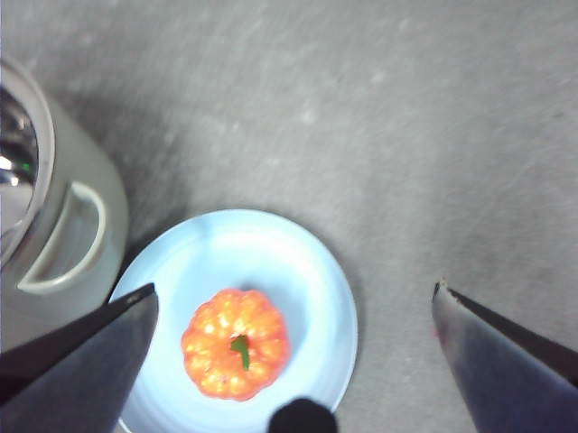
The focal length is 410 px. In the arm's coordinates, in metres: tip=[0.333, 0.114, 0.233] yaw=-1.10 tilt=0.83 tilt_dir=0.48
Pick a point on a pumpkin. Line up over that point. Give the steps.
Pumpkin: pixel (237, 344)
Where the gripper would land: (294, 367)
Offset right in the picture ≈ -0.038 m
Offset up in the picture ≈ 0.008 m
Picture right, in the arm's axes = (cos(yaw), sin(yaw)) = (cos(-1.10), sin(-1.10)) = (0.454, -0.891)
Picture up, in the arm's axes = (-sin(yaw), cos(yaw)) = (0.891, 0.454)
Move = offset right × picture right + offset up × picture up = -0.038 × (0.454, -0.891) + 0.008 × (0.891, 0.454) = (-0.010, 0.037) m
New position = tip + move = (0.333, 0.114) + (-0.010, 0.037) = (0.323, 0.151) m
Length of the move = √((-0.010)² + 0.037²) = 0.038 m
Already lined up (within 0.02 m)? 0.038 ≥ 0.02, so no
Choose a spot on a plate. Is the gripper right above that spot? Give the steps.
Plate: pixel (306, 271)
Where the gripper would land: (294, 367)
Offset right in the picture ≈ 0.009 m
Offset up in the picture ≈ 0.077 m
Picture right, in the arm's axes = (cos(yaw), sin(yaw)) = (cos(-1.10), sin(-1.10)) = (0.454, -0.891)
Picture up, in the arm's axes = (-sin(yaw), cos(yaw)) = (0.891, 0.454)
Move = offset right × picture right + offset up × picture up = 0.009 × (0.454, -0.891) + 0.077 × (0.891, 0.454) = (0.073, 0.027) m
New position = tip + move = (0.333, 0.114) + (0.073, 0.027) = (0.406, 0.141) m
Length of the move = √(0.073² + 0.027²) = 0.078 m
Lined up (within 0.02 m)? 0.078 ≥ 0.02, so no
